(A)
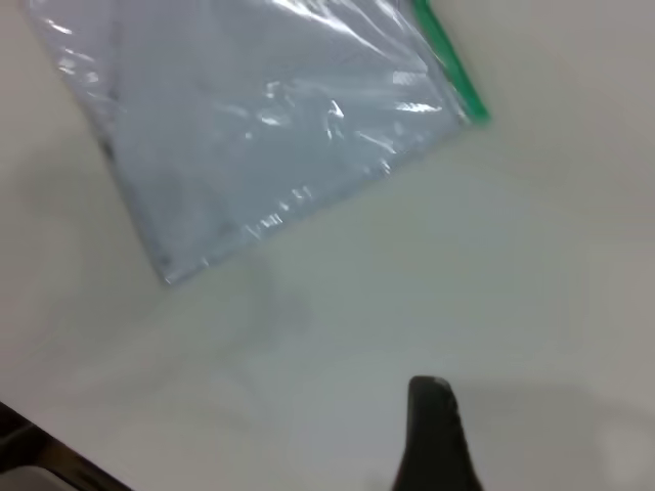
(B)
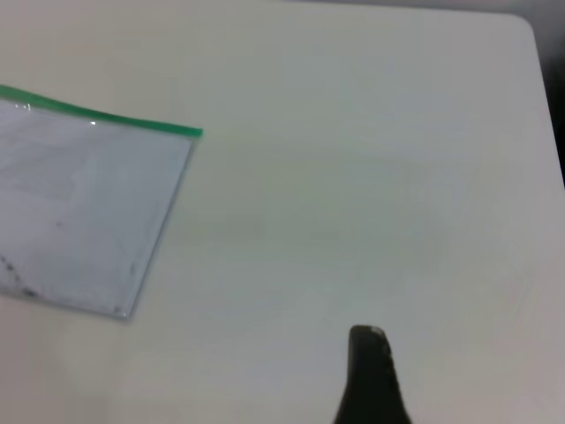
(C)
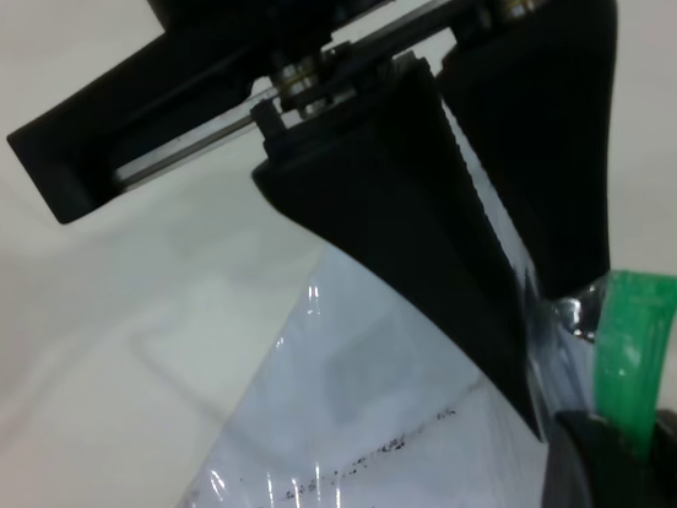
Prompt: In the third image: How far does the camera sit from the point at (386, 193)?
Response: 13.4 cm

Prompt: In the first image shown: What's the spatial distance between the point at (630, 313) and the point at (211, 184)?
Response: 27.2 cm

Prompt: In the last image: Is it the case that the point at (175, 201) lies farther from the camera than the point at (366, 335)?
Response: Yes

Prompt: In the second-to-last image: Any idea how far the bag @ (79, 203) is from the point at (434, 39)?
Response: 48.6 cm

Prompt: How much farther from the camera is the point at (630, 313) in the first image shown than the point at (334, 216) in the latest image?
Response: 23.4 cm

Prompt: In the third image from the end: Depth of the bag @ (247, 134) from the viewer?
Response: 42.1 cm

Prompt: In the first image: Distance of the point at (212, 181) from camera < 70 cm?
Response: Yes

